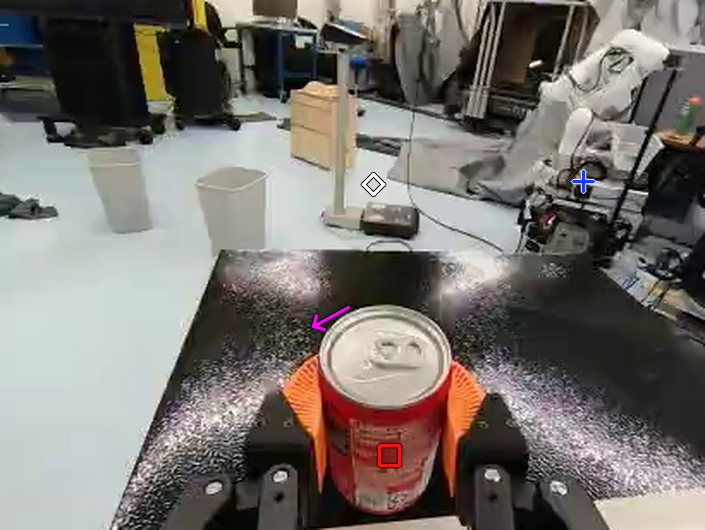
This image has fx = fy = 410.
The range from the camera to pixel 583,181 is 208.8 centimetres.
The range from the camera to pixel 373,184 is 342.0 centimetres.
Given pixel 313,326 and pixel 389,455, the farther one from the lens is pixel 313,326.
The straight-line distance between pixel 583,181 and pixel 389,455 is 230.8 centimetres.
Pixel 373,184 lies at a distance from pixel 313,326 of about 311.5 centimetres.
